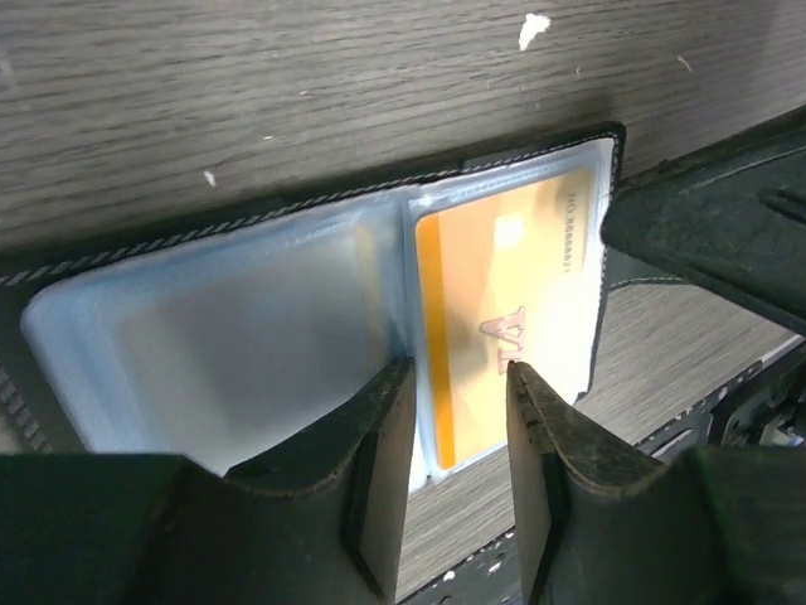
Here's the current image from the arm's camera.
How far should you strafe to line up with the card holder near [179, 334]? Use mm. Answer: left by 54 mm
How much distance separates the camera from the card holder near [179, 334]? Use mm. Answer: approx. 106 mm
